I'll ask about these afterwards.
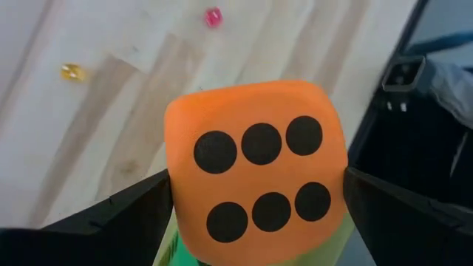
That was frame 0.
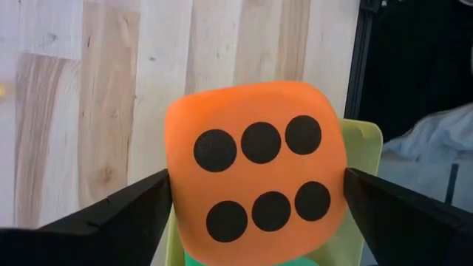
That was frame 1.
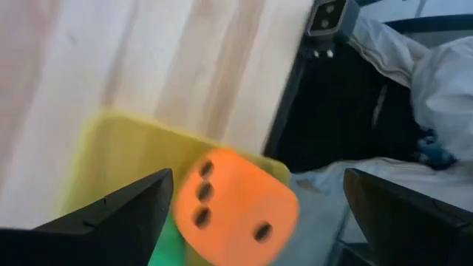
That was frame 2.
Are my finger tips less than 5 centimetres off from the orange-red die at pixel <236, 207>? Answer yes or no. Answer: no
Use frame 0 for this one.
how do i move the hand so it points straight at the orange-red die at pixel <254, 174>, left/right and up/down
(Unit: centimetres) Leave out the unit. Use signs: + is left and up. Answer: +0.4, +0.8
